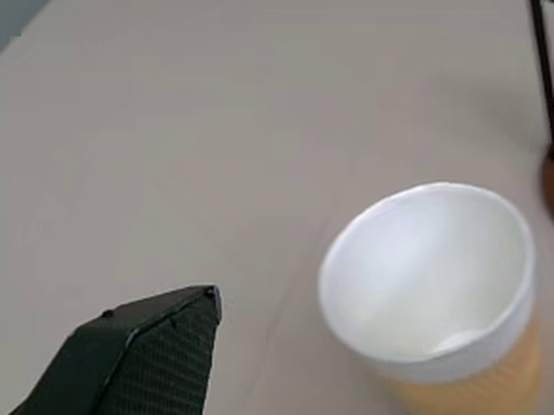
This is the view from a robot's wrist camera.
Is point (134,322) nearer to the camera than point (522,180), or the other way round? Answer: point (134,322)
Distance of point (146,410) from the lens? Answer: 7.9 cm
Compare point (191,373) with point (392,333): which one is closer to the camera? Answer: point (191,373)
